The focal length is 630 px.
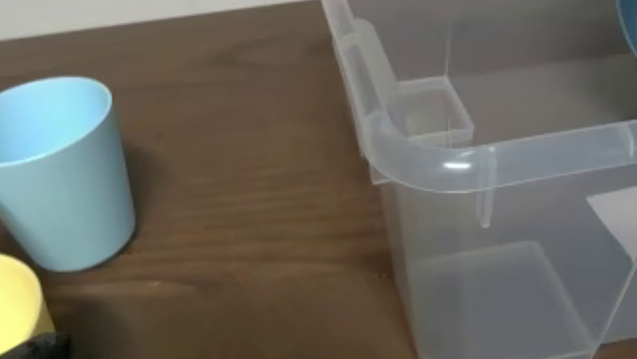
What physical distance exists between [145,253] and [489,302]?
203 millimetres

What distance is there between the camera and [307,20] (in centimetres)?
56.5

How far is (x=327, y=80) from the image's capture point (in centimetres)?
48.0

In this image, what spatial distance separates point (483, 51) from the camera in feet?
1.447

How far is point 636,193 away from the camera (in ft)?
0.646

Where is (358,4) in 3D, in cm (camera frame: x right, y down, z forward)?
(2.6, -11.6, 40.9)

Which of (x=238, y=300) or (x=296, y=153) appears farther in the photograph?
(x=296, y=153)

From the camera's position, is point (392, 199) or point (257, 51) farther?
point (257, 51)

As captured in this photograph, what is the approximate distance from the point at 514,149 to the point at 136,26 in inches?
19.35

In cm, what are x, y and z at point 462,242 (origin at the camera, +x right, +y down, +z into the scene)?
(4.8, 2.1, 20.7)

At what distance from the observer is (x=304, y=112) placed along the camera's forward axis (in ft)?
1.477

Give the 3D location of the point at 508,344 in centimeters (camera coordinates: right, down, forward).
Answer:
(7.6, 6.6, 25.1)

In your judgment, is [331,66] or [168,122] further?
[331,66]

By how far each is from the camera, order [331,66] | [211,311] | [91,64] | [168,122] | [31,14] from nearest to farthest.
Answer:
[211,311] < [168,122] < [331,66] < [91,64] < [31,14]

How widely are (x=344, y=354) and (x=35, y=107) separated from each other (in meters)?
0.210

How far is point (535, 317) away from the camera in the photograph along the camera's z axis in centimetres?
24.1

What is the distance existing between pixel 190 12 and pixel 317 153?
0.861ft

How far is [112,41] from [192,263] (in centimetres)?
30.5

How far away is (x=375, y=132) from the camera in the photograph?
0.632ft

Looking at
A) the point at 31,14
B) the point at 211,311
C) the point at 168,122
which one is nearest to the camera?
the point at 211,311

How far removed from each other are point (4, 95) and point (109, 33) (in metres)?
0.262

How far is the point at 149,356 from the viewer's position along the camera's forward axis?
0.997 feet

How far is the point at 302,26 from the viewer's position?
0.559 m
